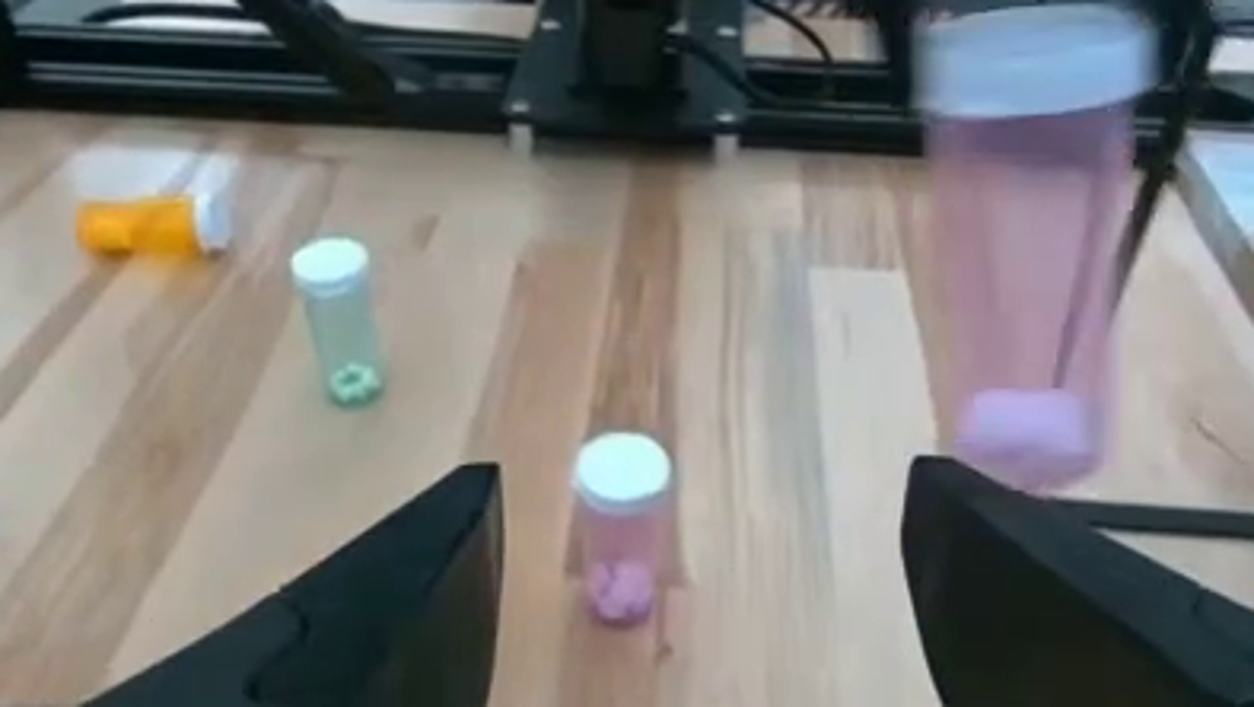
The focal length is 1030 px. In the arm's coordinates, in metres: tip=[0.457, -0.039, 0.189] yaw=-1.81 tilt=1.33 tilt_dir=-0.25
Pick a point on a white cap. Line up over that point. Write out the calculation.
White cap: at (1026, 58)
Spot straight below the gripper: below the image
Error right in the image ≈ 0.035 m
Error up in the image ≈ 0.033 m
Image right, in the arm's axes = (cos(yaw), sin(yaw)) = (cos(-1.81), sin(-1.81)) = (-0.237, -0.972)
Image up, in the arm's axes = (-sin(yaw), cos(yaw)) = (0.972, -0.237)
Move = error right · image right + error up · image up = 0.035 · (-0.237, -0.972) + 0.033 · (0.972, -0.237) = (0.024, -0.042) m
Goal = tip + move = (0.457, -0.039) + (0.024, -0.042) = (0.481, -0.081) m
Length of the move = √(0.024² + (-0.042)²) = 0.048 m
Lined up before the move (within 0.02 m)? 0.048 ≥ 0.02, so no
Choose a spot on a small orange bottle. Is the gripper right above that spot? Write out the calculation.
Small orange bottle: at (170, 227)
Spot straight below the gripper: below the image
Error right in the image ≈ -0.207 m
Error up in the image ≈ 0.328 m
Image right, in the arm's axes = (cos(yaw), sin(yaw)) = (cos(-1.81), sin(-1.81)) = (-0.237, -0.972)
Image up, in the arm's axes = (-sin(yaw), cos(yaw)) = (0.972, -0.237)
Move = error right · image right + error up · image up = -0.207 · (-0.237, -0.972) + 0.328 · (0.972, -0.237) = (0.368, 0.123) m
Goal = tip + move = (0.457, -0.039) + (0.368, 0.123) = (0.825, 0.084) m
Length of the move = √(0.368² + 0.123²) = 0.388 m
Lined up (within 0.02 m)? 0.388 ≥ 0.02, so no
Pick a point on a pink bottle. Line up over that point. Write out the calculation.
Pink bottle: at (622, 463)
Spot straight below the gripper: below the image
Error right in the image ≈ -0.005 m
Error up in the image ≈ 0.137 m
Image right, in the arm's axes = (cos(yaw), sin(yaw)) = (cos(-1.81), sin(-1.81)) = (-0.237, -0.972)
Image up, in the arm's axes = (-sin(yaw), cos(yaw)) = (0.972, -0.237)
Move = error right · image right + error up · image up = -0.005 · (-0.237, -0.972) + 0.137 · (0.972, -0.237) = (0.134, -0.028) m
Goal = tip + move = (0.457, -0.039) + (0.134, -0.028) = (0.591, -0.067) m
Length of the move = √(0.134² + (-0.028)²) = 0.137 m
Lined up before the move (within 0.02 m)? 0.137 ≥ 0.02, so no
